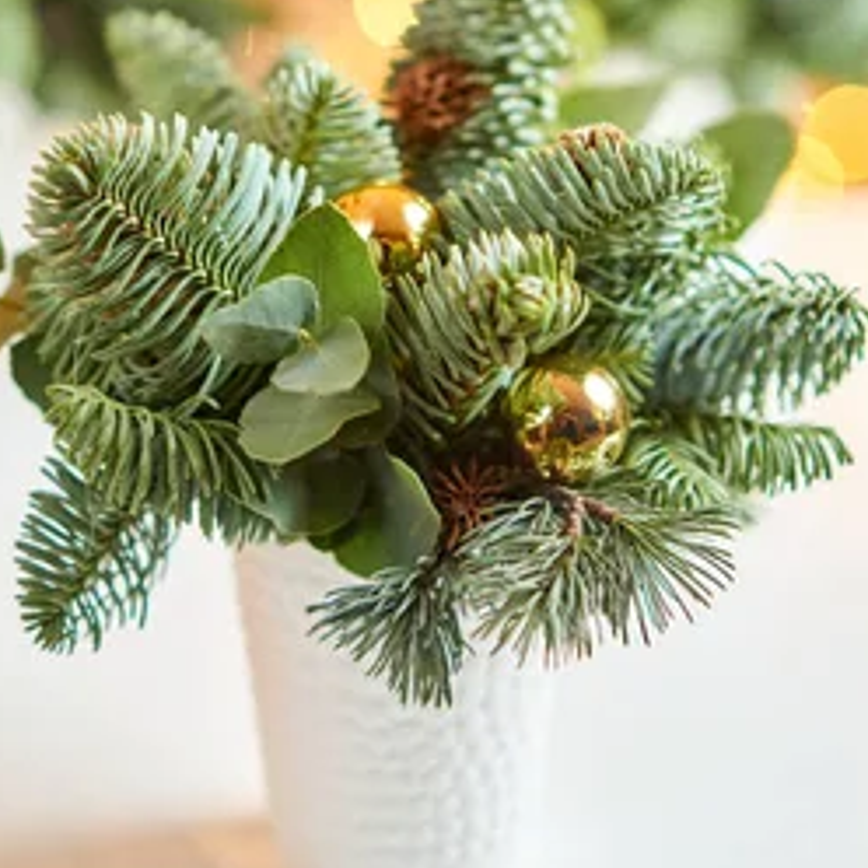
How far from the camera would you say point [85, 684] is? 1.068 m
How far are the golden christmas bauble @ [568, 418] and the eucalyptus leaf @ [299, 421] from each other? 0.065 m
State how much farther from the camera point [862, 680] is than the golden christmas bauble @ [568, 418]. 0.246 m
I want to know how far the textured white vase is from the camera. 0.887 m
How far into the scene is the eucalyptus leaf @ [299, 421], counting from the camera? 0.823 m
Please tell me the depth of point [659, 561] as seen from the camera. 0.811 m
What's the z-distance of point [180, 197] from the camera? 0.832 m
